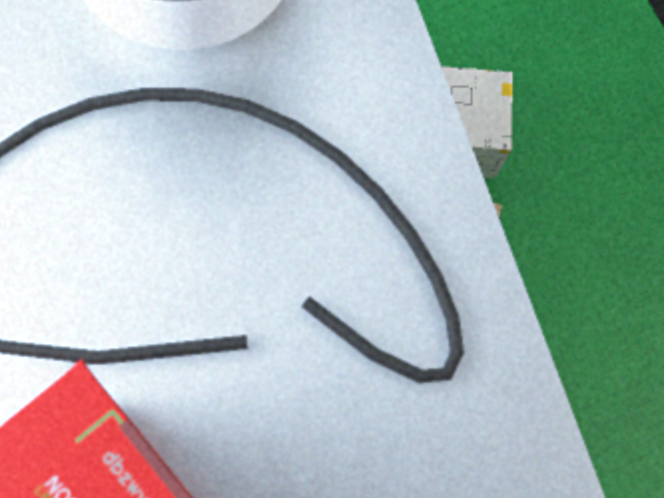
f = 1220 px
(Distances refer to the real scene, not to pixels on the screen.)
What distance separates pixel (337, 46) from pixel (663, 439)?
=> About 596 millimetres.
Tell me by how much pixel (477, 122) is farther from the camera than pixel (88, 72).
=> It's 488 millimetres farther away.
Please tell me whether pixel (337, 46) or pixel (643, 349) is farther from the camera.
=> Pixel (643, 349) is farther.
Estimate, in the real 3D scene, the distance from pixel (88, 72) to pixel (643, 349).
=> Estimated: 635 millimetres.
